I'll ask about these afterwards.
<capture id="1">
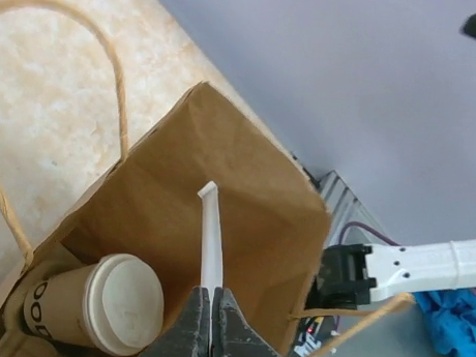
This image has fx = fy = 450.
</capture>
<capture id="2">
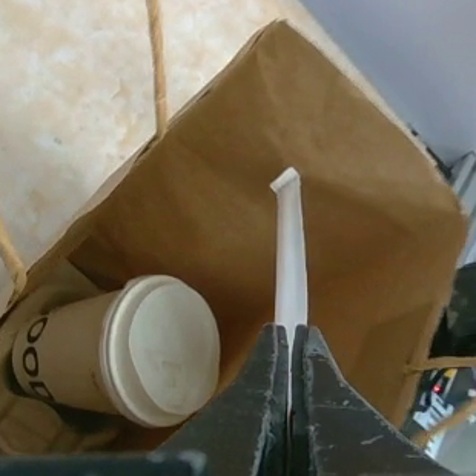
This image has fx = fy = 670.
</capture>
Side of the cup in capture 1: left.
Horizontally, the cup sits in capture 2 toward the left.
